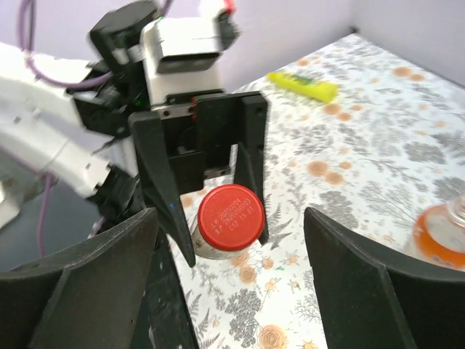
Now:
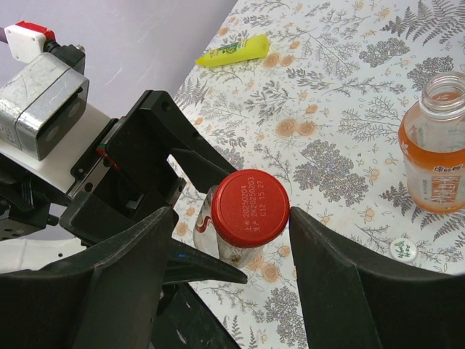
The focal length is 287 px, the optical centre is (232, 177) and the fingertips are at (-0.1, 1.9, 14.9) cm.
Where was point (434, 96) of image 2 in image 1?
[463, 205]
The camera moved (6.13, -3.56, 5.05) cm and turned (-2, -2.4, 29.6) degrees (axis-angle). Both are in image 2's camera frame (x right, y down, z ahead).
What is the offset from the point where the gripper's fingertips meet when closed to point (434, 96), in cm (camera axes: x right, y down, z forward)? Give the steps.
In image 1: (463, 205)
Lens distortion: small
Corrected for the turn = (463, 205) rotated by (2, 2.4, -29.6) degrees = (464, 71)
Shift in x = 464 - 434 = 30 px
Pixels from centre = 464 - 232 = 232 px
Depth = (focal length * move right - pixels from centre * move ahead) / shift = (287 * 6.13 - 232 * 5.05) / 30 = (1759.31 - 1171.6) / 30 = 587.71 / 30 = 19.6 cm
Right of the camera ≈ 14.0 cm
Down from the camera ≈ -5.7 cm
From the fingertips = (right, down, depth) - fingertips = (14.0, -5.7, 19.6) - (-0.1, 1.9, 14.9) = (14.1, -7.6, 4.7) cm
Would closing now pinch that exact spot? no
